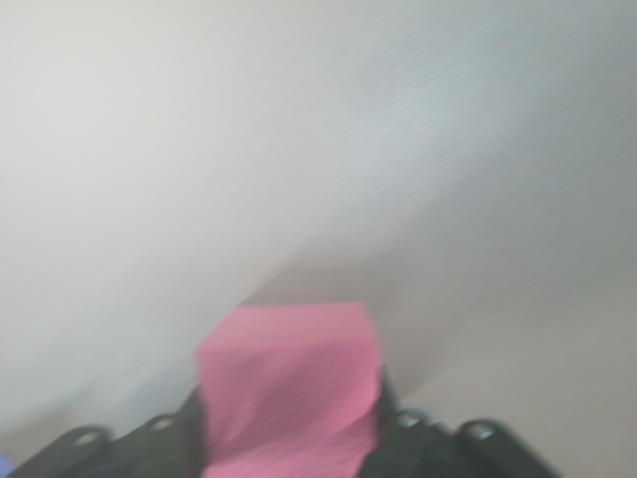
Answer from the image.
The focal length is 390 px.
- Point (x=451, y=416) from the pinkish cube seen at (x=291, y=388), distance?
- 3.9 inches
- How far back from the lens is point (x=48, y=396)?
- 7.2 inches
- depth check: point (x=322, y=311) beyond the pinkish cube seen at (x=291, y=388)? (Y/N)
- Y
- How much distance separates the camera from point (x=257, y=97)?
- 7.0 inches
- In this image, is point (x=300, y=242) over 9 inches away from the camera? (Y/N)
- N
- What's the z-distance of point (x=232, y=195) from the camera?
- 7.1 inches
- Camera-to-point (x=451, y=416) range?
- 7.2 inches
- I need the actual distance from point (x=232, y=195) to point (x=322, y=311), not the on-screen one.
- 2.7 inches
